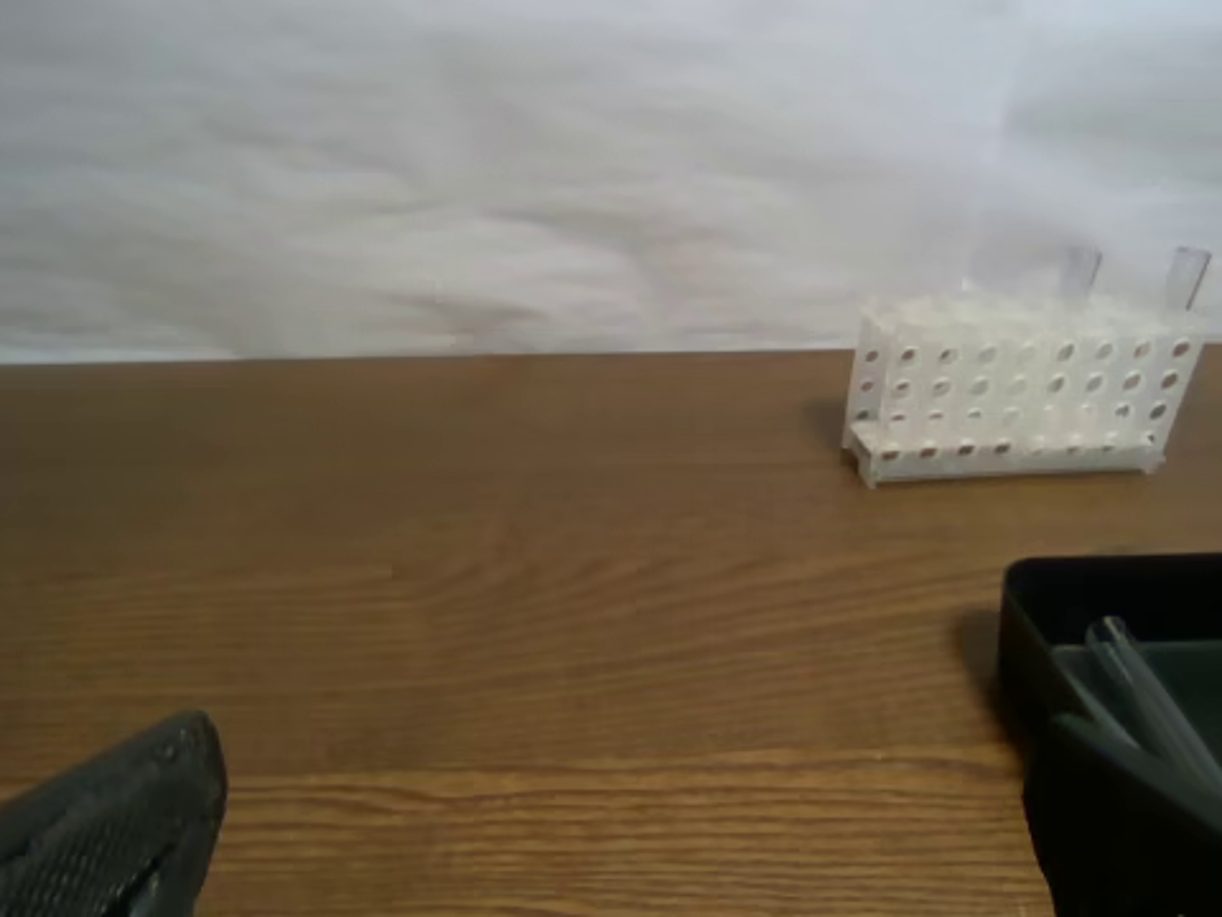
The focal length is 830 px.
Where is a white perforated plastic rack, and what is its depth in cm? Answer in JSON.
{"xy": [1006, 385], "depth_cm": 44.5}
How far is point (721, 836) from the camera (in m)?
0.279
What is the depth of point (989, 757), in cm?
30.8
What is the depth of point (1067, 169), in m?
0.580
